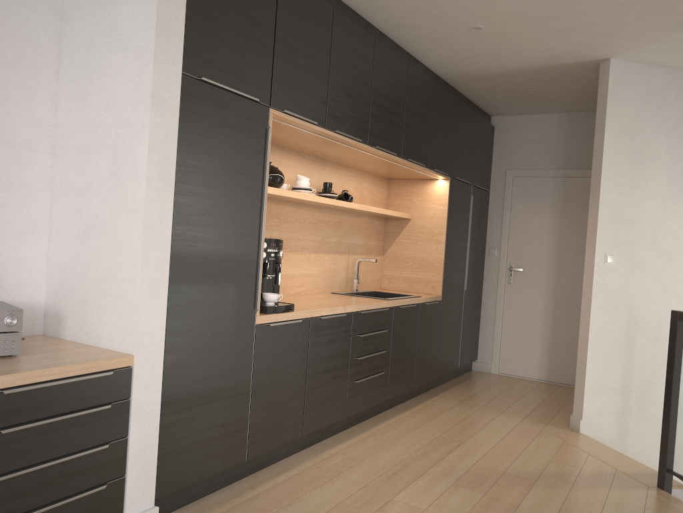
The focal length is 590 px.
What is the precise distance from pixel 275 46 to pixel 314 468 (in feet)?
7.36

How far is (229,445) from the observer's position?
287 cm

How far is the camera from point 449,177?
5189mm

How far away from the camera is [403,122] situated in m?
4.30

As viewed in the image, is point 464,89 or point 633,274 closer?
point 633,274

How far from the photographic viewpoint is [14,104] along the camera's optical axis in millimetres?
2451

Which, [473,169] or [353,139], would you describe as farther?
[473,169]

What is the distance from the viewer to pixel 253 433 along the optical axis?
9.92ft

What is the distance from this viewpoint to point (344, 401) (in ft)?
12.6

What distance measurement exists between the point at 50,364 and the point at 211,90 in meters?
1.30

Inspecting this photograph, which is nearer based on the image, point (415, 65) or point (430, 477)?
point (430, 477)

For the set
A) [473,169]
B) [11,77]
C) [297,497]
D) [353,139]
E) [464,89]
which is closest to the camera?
[11,77]

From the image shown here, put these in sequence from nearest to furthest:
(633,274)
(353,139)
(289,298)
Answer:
(353,139)
(289,298)
(633,274)

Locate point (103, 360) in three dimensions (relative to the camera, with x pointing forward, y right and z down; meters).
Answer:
(2.21, -0.89, 0.39)

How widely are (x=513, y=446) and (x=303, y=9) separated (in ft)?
9.73

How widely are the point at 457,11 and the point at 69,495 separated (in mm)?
3240

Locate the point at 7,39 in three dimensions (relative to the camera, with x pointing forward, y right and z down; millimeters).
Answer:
(2406, -1361, -883)

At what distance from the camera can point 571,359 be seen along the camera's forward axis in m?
5.82

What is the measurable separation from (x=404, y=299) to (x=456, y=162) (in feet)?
4.92

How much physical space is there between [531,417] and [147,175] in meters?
3.57

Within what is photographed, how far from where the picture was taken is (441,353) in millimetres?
5337

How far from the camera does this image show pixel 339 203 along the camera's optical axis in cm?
426

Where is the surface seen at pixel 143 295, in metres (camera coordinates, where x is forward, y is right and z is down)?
(2.35, -0.78, 0.15)
